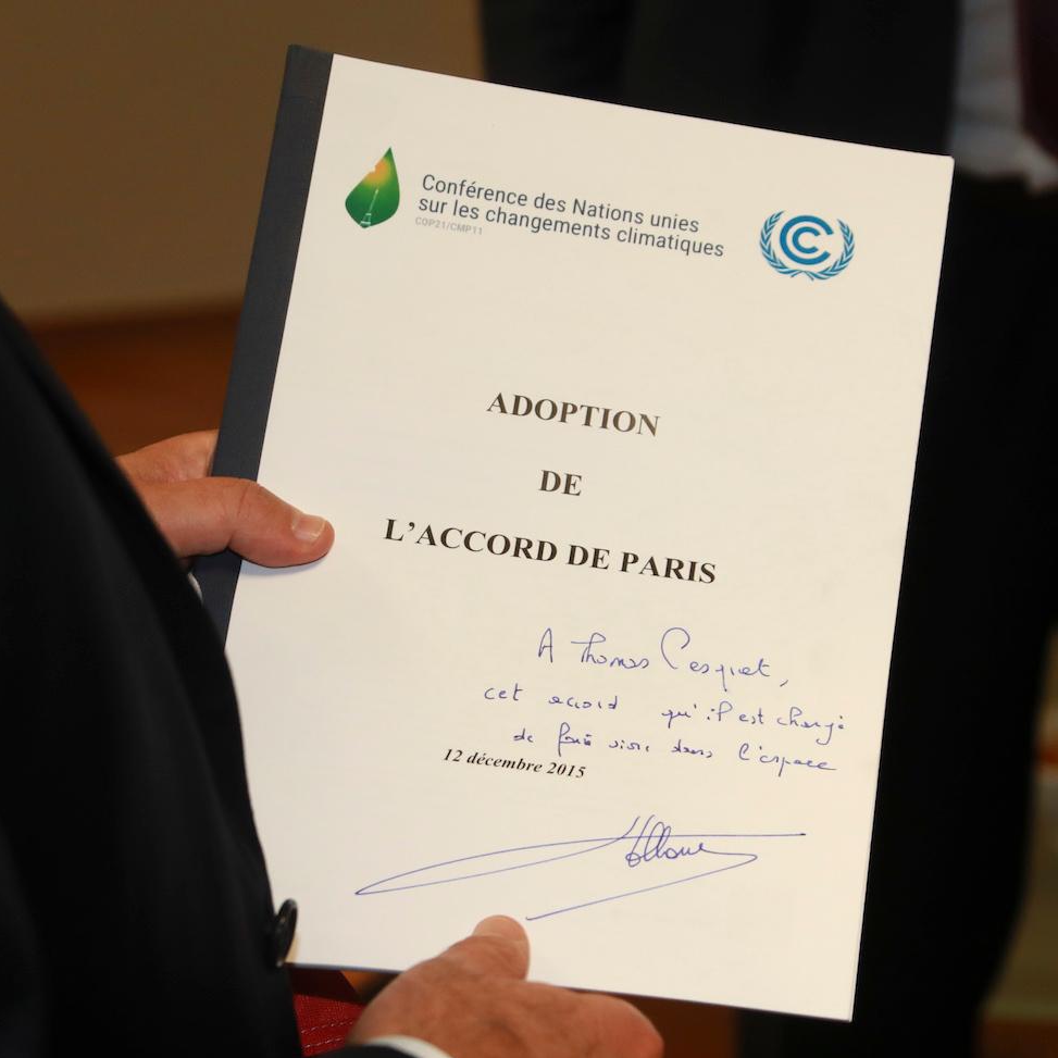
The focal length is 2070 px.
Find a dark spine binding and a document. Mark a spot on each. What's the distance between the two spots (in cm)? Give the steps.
Dark spine binding: pixel (266, 301), depth: about 66.0 cm
Document: pixel (580, 526), depth: about 65.8 cm
Gap in the image plane: about 12.3 cm
Depth gap = 66.0 - 65.8 = 0.2 cm
Distance = sqrt(gap in the image plane^2 + depth gap^2) = sqrt(12.3^2 + 0.2^2) = 12.3 cm
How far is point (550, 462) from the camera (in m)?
0.660
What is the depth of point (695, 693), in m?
0.659
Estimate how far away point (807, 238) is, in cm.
66.1
